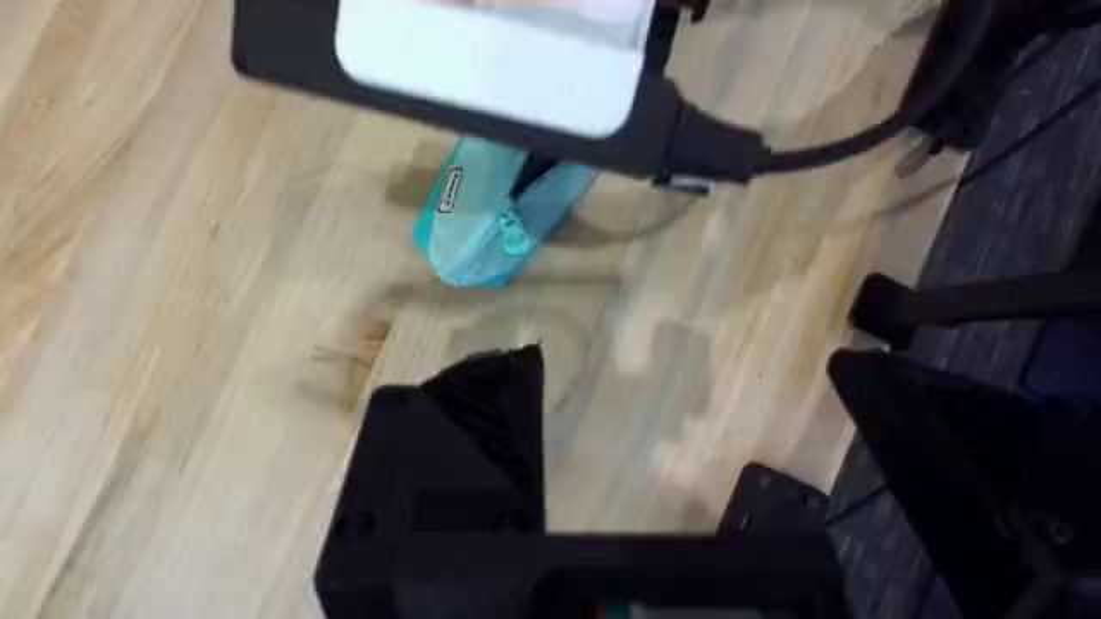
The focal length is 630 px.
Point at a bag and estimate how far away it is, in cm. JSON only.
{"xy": [489, 208], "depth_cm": 39.2}
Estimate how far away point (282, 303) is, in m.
0.462
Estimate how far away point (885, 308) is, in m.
0.479
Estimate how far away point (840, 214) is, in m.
0.496
